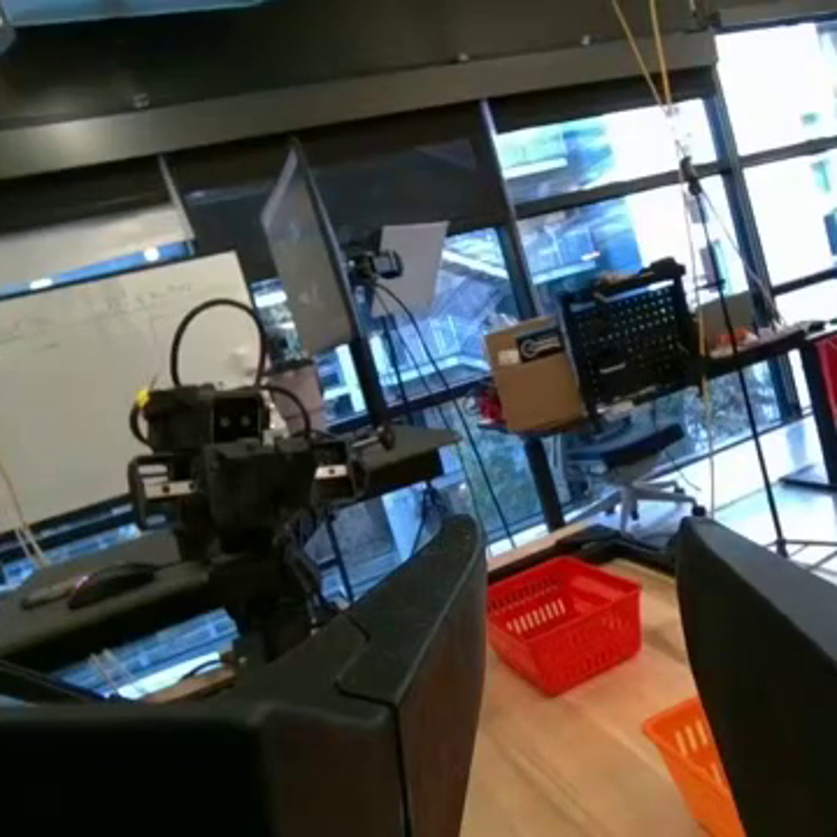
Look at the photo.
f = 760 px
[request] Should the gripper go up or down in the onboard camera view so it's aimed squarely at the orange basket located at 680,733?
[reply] Down.
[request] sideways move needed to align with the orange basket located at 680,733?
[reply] Right 78 mm.
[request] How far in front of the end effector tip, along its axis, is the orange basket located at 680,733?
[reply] 238 mm.
